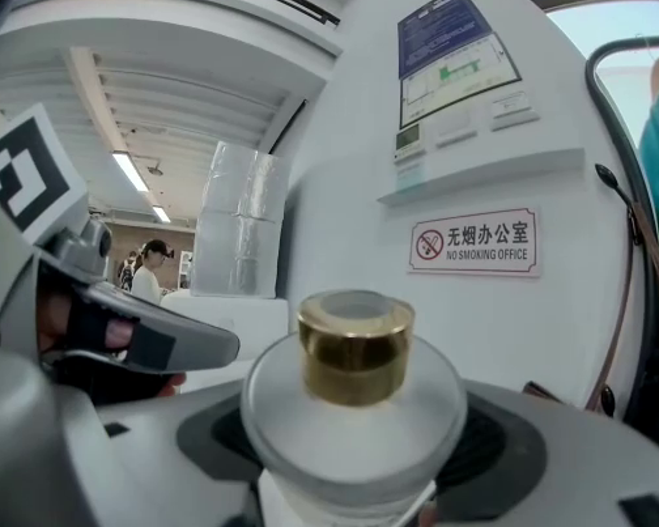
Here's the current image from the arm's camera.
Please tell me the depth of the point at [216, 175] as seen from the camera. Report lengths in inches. 30.1 in.
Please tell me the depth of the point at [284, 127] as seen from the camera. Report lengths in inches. 63.6 in.
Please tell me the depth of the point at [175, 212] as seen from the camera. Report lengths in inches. 179.4 in.
